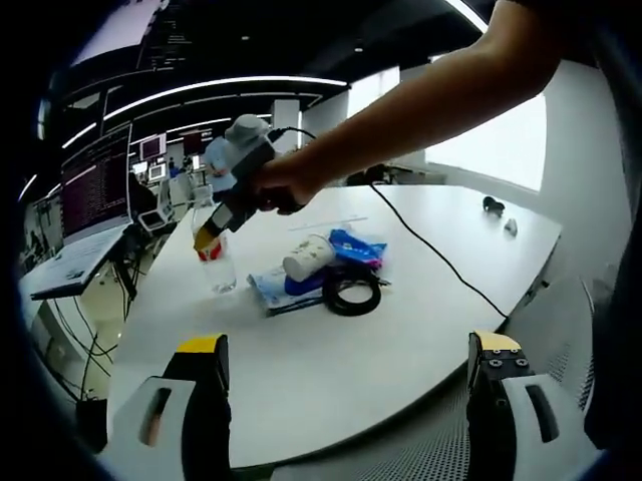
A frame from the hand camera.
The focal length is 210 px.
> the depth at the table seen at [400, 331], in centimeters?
The table seen at [400, 331] sits about 29.5 centimeters away.
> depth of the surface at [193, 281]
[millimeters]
Somewhere near 385 millimeters.
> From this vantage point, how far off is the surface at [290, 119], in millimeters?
Approximately 5045 millimeters.
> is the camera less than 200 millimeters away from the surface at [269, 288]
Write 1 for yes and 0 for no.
0
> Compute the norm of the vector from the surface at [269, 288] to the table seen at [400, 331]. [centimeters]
Best guess: 23.9 centimeters.
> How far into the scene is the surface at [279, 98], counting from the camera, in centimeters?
473.7 centimeters from the camera.
